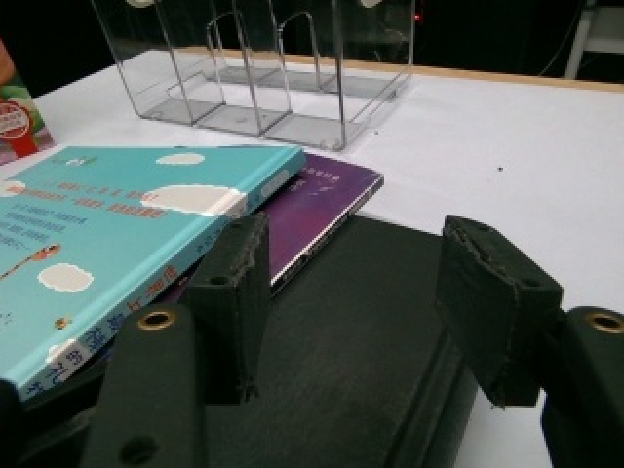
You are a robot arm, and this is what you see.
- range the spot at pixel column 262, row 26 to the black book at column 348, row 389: 287 mm
